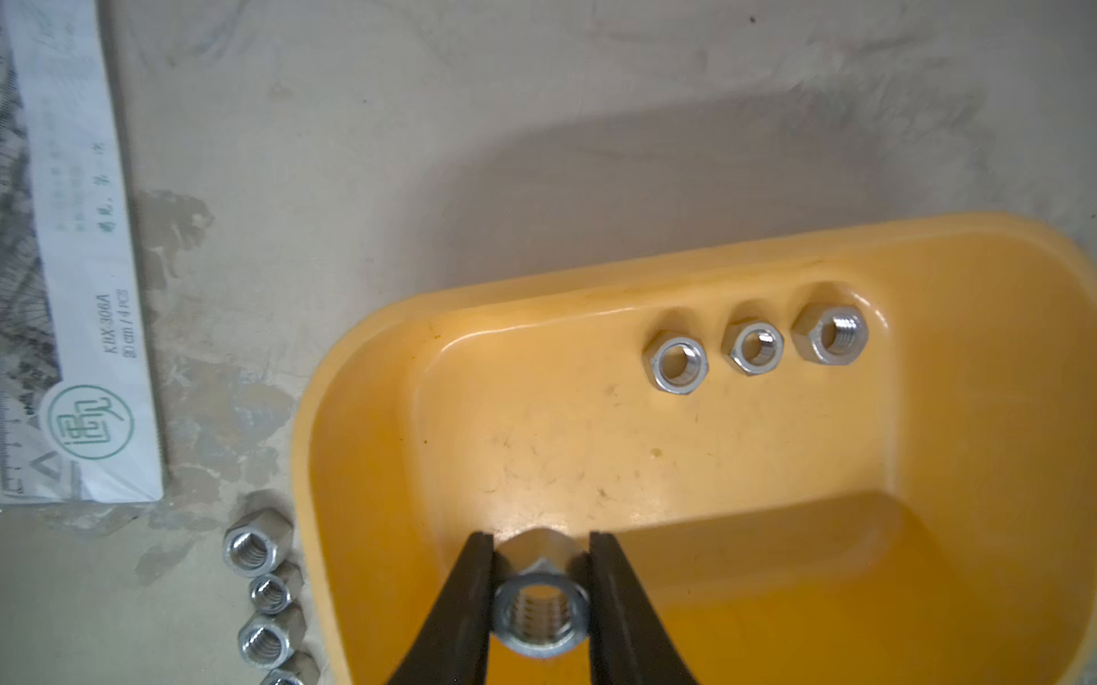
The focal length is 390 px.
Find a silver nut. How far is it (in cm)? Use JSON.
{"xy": [260, 536], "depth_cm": 17.5}
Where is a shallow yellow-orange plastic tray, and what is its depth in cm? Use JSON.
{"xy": [851, 519], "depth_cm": 18.5}
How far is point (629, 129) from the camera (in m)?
0.165
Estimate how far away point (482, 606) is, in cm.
7.4
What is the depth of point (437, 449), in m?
0.178
